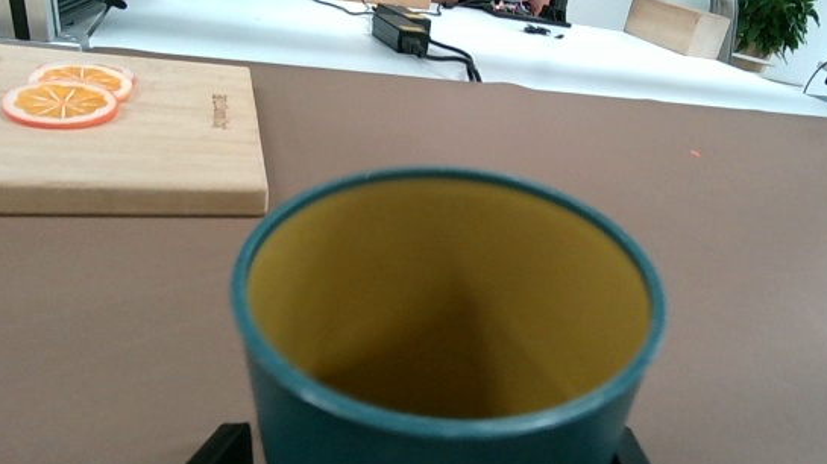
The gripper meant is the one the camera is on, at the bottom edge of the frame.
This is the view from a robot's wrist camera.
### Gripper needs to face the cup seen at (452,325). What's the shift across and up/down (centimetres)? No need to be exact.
1 to the right and 4 up

